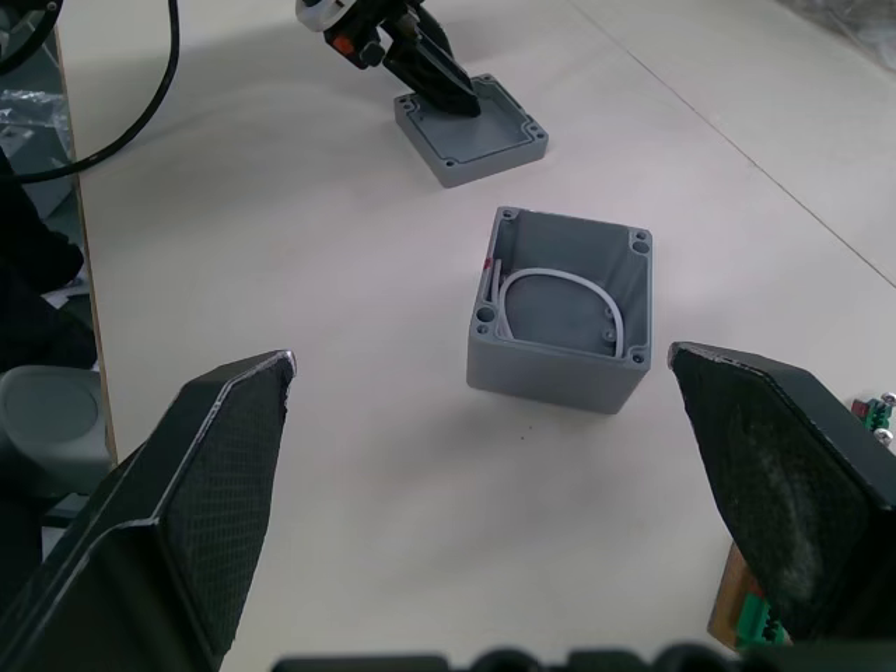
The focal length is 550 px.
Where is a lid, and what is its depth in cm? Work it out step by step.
Pixel: (471, 130)
Edge pixels: (414, 145), (524, 110)
Span in the image = sqrt((524 - 414)^2 + (145 - 110)^2) = 115 px
Actual span: about 7.7 cm
Distance from the camera = focal length * actual span / span in the image = 550 * 7.7 / 115 = 36.8 cm
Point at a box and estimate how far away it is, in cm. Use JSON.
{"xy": [562, 312], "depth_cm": 26.7}
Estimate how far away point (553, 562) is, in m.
0.209
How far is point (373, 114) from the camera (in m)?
0.364
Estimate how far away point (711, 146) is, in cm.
35.3
